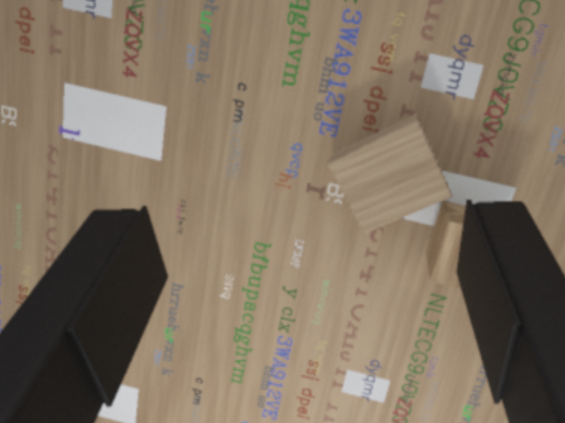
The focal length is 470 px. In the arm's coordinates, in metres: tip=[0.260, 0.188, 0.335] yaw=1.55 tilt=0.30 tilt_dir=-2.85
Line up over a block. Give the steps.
Block: pixel (390, 174)
Where the gripper would land: (366, 107)
Error right in the picture ≈ 0.018 m
Error up in the picture ≈ -0.044 m
Picture right, in the arm's axes = (cos(yaw), sin(yaw)) = (cos(1.55), sin(1.55)) = (0.021, 1.000)
Picture up, in the arm's axes = (-sin(yaw), cos(yaw)) = (-1.000, 0.021)
Move = error right * picture right + error up * picture up = 0.018 * (0.021, 1.000) + (-0.044) * (-1.000, 0.021) = (0.044, 0.017) m
Goal = tip + move = (0.260, 0.188) + (0.044, 0.017) = (0.304, 0.205) m
Length of the move = sqrt(0.044^2 + 0.017^2) = 0.047 m
Already lined up (within 0.02 m)? 0.047 >= 0.02, so no
